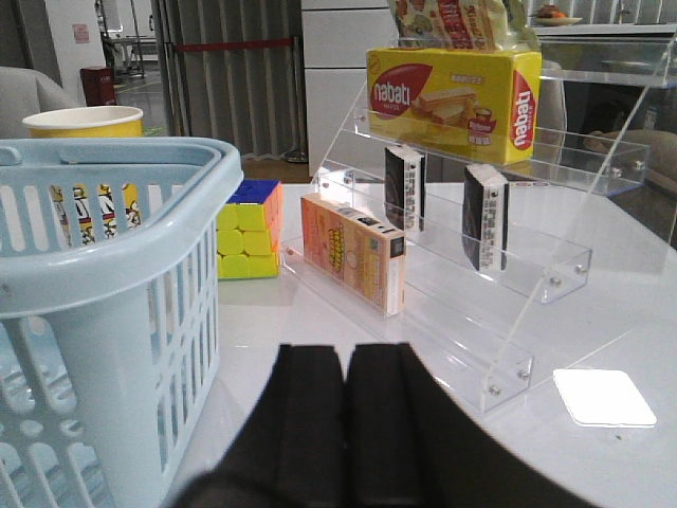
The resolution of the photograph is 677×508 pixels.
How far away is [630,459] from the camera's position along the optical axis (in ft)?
1.121

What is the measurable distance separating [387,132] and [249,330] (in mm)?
257

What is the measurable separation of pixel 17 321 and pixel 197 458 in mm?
184

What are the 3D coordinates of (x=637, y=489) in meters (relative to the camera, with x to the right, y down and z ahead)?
(0.184, 0.151, 0.320)

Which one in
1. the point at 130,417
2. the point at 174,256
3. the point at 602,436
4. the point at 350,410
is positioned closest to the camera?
the point at 350,410

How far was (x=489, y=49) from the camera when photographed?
48.8 cm

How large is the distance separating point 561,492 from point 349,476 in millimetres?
30

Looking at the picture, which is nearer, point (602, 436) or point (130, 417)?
point (130, 417)

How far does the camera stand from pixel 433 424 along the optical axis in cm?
8.6

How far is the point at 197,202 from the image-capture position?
0.865 ft

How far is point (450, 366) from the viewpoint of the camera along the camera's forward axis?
0.435 meters

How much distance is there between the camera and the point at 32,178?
40.2cm

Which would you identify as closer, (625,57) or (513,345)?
(625,57)

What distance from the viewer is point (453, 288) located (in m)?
0.559

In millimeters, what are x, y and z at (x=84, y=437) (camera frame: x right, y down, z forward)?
(-121, 95, 254)

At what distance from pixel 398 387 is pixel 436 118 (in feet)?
1.432

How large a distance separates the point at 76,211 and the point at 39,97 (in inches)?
57.46

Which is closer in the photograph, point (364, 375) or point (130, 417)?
point (364, 375)

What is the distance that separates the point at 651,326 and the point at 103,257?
48.0 cm

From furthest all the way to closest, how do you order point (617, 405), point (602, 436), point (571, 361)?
point (571, 361)
point (617, 405)
point (602, 436)

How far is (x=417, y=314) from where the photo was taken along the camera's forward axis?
511mm

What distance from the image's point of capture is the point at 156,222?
0.755 ft

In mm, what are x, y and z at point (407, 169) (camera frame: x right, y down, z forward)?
(66, -66, 476)
